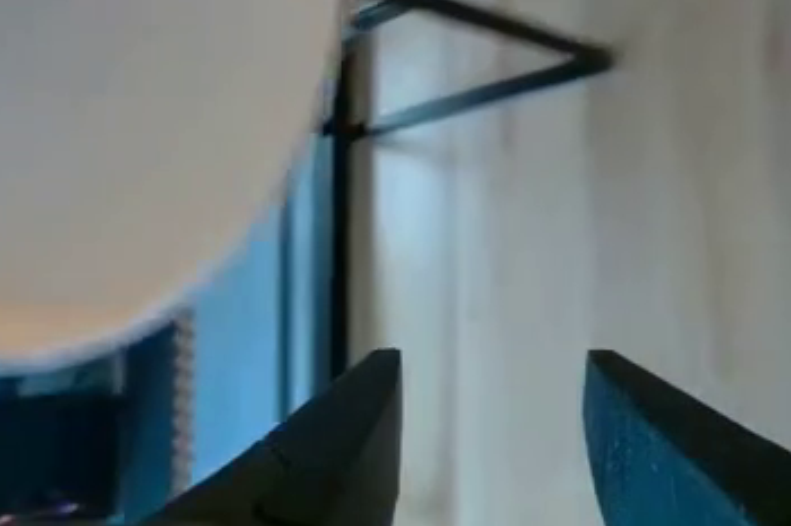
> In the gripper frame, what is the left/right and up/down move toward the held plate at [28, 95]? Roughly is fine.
Approximately 12 cm to the left and 3 cm up.
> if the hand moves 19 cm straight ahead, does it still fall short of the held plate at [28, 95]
no
